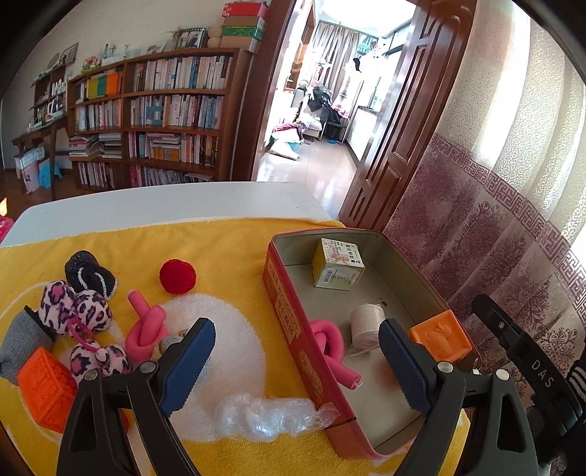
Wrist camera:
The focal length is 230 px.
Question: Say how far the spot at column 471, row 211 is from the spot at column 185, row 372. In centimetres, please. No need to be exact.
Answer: 58 cm

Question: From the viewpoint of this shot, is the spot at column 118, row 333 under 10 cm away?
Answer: No

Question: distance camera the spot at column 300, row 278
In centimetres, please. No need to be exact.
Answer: 29 cm

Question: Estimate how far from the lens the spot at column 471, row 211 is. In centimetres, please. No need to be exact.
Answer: 40 cm

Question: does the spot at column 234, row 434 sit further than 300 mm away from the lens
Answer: No

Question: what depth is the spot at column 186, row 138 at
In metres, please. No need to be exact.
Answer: 1.15 m

